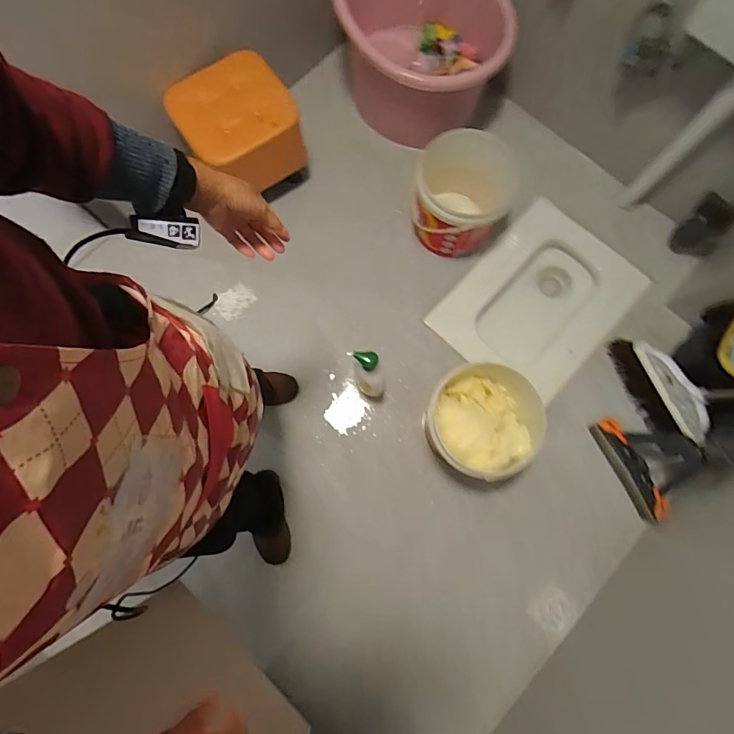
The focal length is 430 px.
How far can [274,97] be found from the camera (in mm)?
1080

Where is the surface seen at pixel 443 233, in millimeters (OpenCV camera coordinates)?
(208, -364, 1176)

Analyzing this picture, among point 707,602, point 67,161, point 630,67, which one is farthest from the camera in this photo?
point 630,67

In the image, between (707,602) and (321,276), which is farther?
(321,276)

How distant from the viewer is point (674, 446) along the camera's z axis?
104.3 cm

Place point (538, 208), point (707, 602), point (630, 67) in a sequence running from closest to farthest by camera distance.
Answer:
point (707, 602) < point (630, 67) < point (538, 208)

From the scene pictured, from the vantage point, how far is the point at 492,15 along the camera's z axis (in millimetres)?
1241

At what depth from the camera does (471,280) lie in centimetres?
129.4

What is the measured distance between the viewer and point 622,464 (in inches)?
45.05

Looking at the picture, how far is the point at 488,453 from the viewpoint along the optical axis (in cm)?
98.9

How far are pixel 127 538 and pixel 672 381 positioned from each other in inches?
48.67

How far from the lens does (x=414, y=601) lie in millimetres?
1095

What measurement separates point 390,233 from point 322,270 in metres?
0.249

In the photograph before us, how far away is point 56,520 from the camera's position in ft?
0.681

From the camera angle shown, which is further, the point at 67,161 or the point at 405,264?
the point at 405,264

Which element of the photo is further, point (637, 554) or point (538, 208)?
point (538, 208)

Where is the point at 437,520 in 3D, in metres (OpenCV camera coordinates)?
(0.192, 0.417, 1.173)

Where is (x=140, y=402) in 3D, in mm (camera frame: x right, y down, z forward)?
(-145, 23, 276)

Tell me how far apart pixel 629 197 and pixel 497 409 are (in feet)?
2.724

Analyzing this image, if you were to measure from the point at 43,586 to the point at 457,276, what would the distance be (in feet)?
4.053

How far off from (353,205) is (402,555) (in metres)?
1.061

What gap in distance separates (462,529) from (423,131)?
1.174 metres

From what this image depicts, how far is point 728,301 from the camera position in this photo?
1.066m
